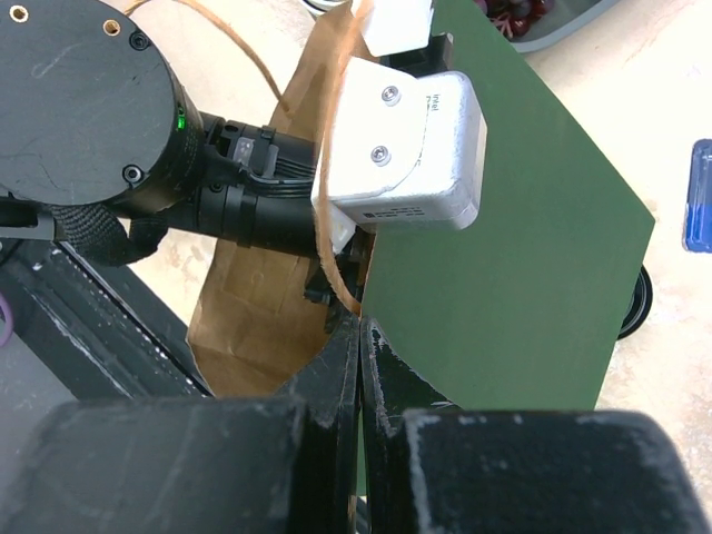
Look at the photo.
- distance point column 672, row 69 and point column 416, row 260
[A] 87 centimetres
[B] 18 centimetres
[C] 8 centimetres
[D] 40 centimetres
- [D] 40 centimetres
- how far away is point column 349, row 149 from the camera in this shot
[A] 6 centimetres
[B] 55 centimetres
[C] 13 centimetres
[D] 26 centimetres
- [C] 13 centimetres
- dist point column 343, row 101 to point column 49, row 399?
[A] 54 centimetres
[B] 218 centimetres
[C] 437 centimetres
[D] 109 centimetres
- [A] 54 centimetres
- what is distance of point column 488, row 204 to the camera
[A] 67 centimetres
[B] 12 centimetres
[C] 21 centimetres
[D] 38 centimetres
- [C] 21 centimetres
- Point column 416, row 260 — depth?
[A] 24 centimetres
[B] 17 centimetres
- [B] 17 centimetres
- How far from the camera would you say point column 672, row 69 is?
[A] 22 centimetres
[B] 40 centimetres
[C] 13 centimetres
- [B] 40 centimetres
